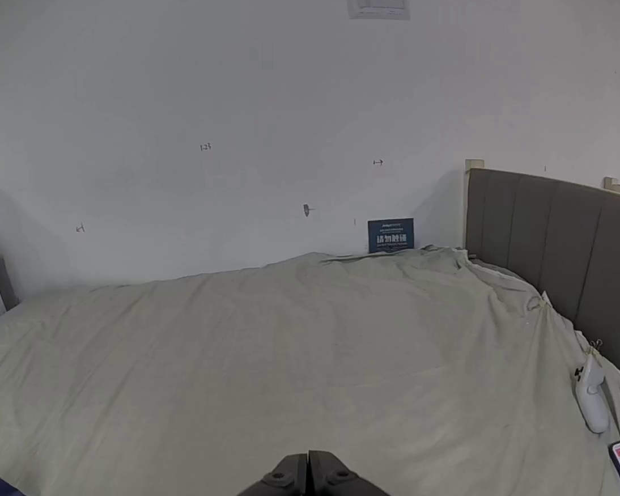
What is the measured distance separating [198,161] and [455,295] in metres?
0.968

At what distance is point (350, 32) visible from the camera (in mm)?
1020

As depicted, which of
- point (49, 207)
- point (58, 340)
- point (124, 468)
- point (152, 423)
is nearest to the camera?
point (124, 468)

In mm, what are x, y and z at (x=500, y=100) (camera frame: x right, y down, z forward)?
(731, -621, 1066)

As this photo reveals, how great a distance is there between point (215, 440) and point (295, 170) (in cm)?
94.5

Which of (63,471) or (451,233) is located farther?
(451,233)

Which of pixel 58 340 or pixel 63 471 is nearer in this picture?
pixel 63 471

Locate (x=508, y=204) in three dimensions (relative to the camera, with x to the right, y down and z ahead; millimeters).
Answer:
(540, -142, 787)

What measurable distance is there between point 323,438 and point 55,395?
0.562 metres

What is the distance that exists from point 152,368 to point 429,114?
1180 mm

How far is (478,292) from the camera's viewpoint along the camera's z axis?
70.4cm

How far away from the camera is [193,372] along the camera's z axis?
0.544 m

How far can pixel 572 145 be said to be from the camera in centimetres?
109.2

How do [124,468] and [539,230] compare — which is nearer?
[124,468]

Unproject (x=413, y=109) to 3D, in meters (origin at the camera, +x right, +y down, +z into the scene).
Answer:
(0.368, -0.519, 1.094)

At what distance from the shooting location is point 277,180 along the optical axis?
3.810ft

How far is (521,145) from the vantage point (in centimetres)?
111.0

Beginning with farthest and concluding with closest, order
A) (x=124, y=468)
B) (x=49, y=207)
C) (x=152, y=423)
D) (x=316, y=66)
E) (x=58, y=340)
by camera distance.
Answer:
1. (x=49, y=207)
2. (x=316, y=66)
3. (x=58, y=340)
4. (x=152, y=423)
5. (x=124, y=468)

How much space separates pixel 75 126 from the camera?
42.27 inches

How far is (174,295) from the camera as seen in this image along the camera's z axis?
96.5cm

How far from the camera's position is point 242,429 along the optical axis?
406 millimetres

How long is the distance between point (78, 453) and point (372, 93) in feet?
4.193

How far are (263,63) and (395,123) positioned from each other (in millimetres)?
512
